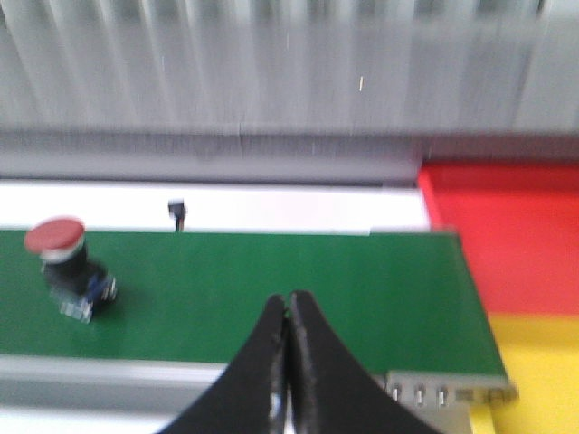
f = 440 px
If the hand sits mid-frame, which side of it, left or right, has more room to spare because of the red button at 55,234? right
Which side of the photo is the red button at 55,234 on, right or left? left
